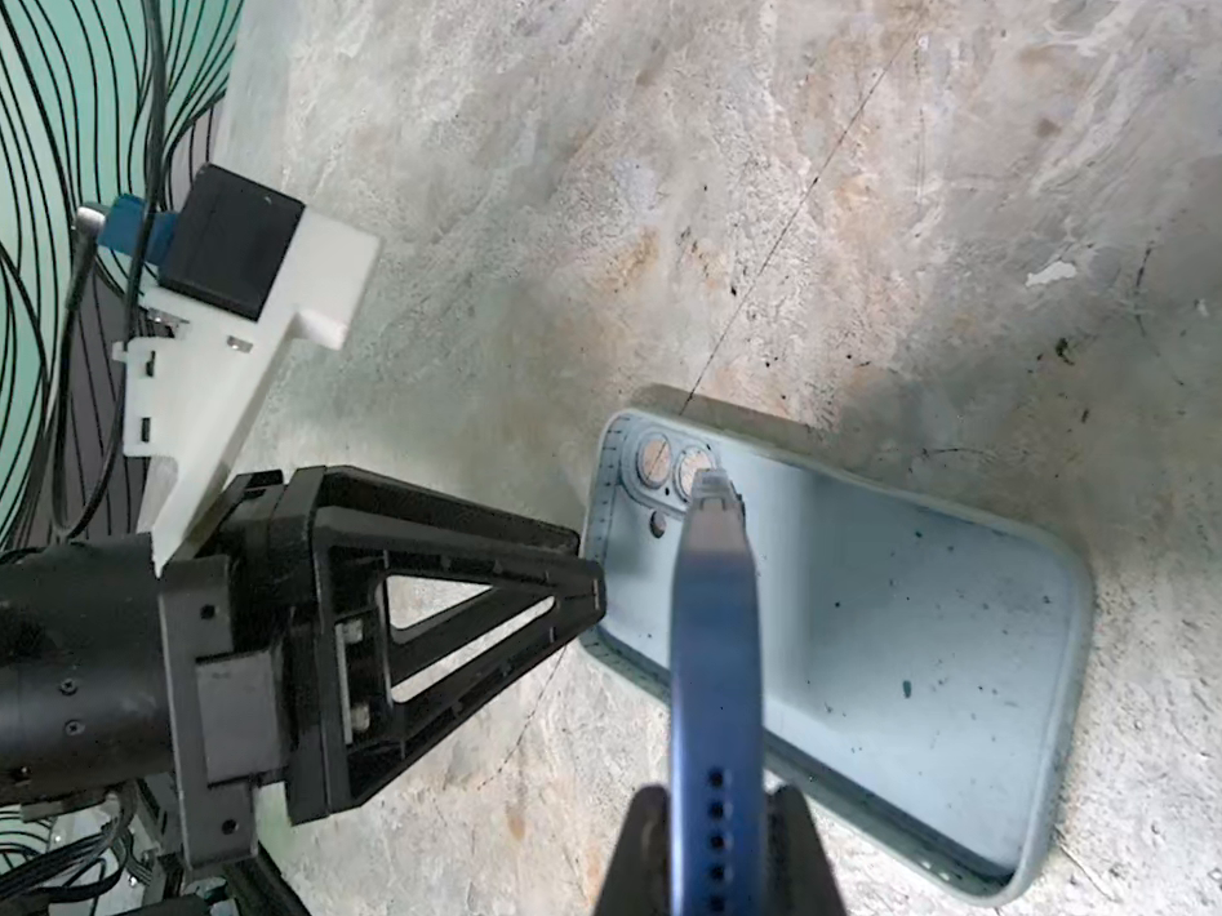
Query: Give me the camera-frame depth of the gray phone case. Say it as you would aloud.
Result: twenty centimetres
